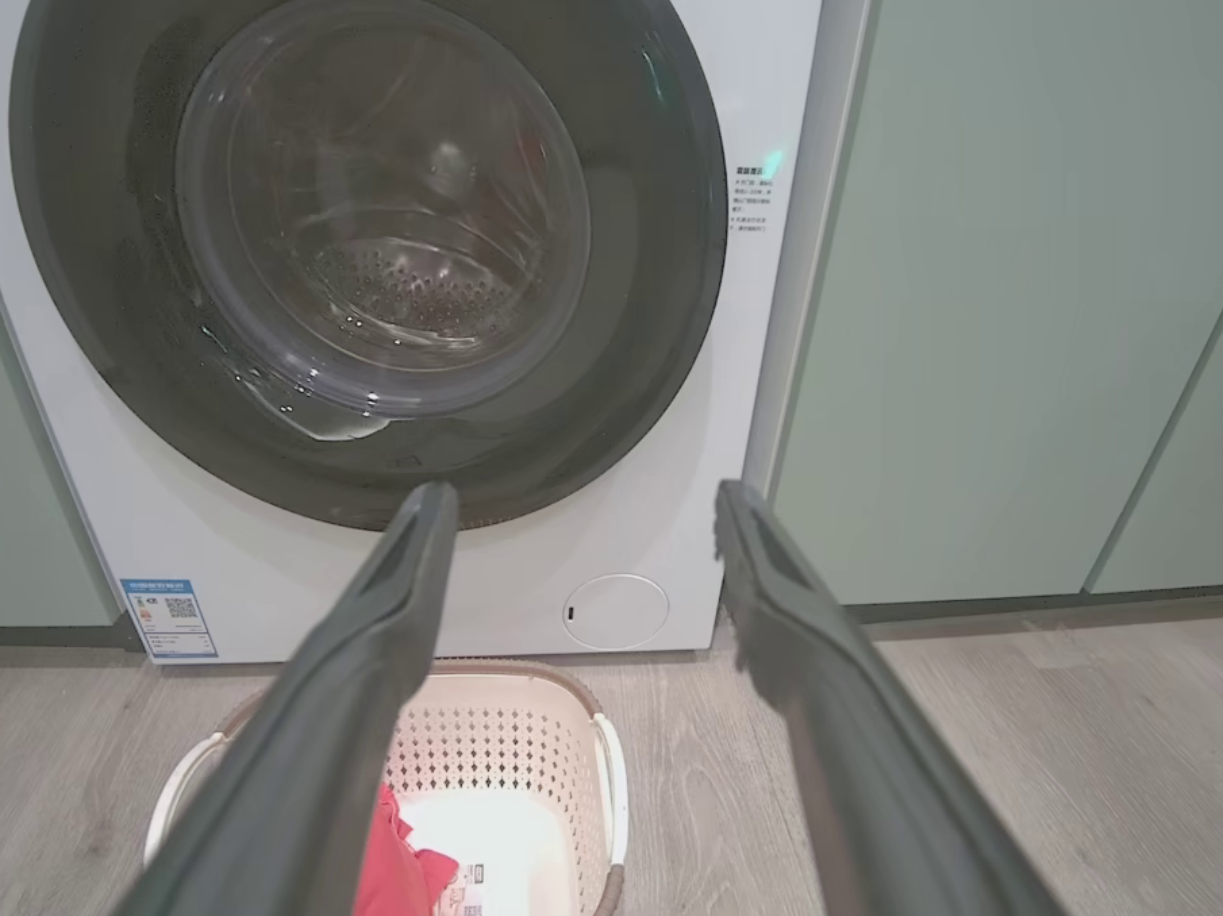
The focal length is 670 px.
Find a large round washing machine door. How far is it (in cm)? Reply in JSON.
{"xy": [368, 227], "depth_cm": 51.1}
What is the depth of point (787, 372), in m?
0.589
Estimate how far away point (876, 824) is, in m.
0.056
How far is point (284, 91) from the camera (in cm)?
45.8
